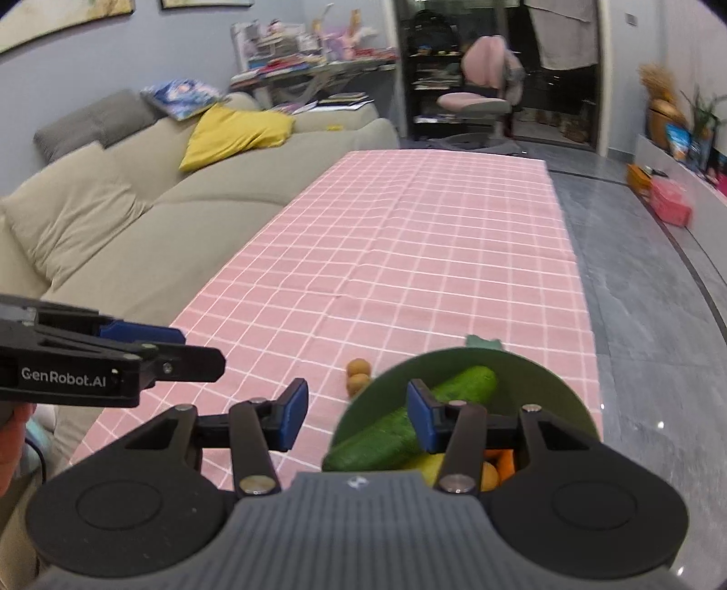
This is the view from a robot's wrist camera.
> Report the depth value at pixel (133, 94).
About 102.3 cm
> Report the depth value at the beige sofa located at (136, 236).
About 76.1 cm
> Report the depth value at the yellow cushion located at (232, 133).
About 118.0 cm
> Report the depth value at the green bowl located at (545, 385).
About 24.1 cm
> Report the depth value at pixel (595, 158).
About 203.7 cm
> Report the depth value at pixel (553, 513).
About 4.0 cm
